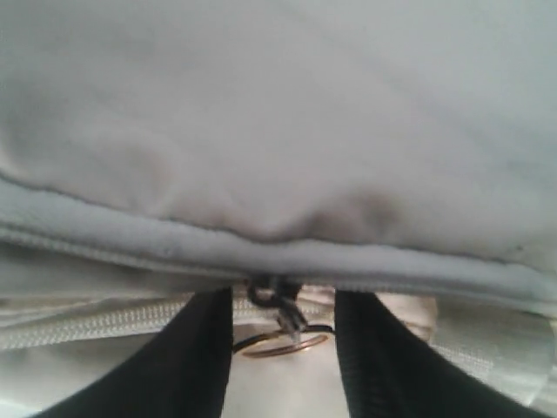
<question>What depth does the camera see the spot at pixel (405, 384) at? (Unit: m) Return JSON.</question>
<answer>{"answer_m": 0.068}</answer>
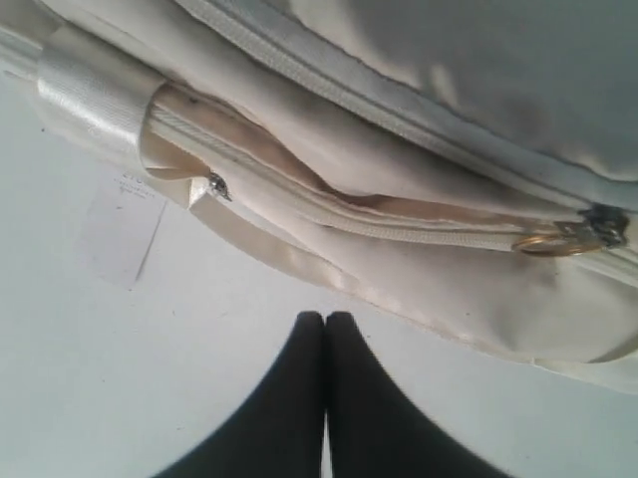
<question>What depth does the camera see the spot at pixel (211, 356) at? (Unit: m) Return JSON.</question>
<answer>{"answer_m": 0.352}</answer>
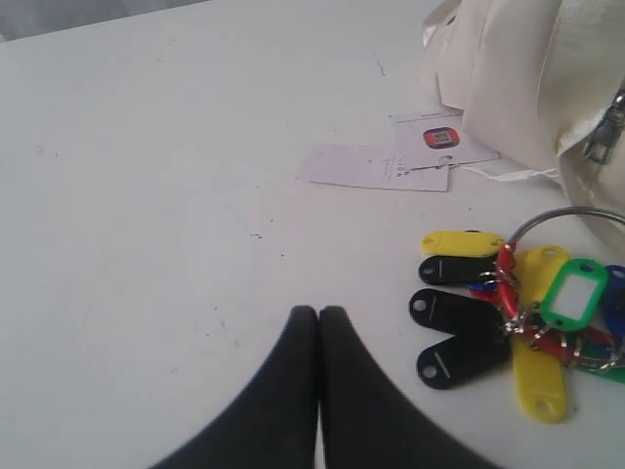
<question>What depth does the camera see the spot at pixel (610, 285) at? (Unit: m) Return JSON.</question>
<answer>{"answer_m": 0.251}</answer>
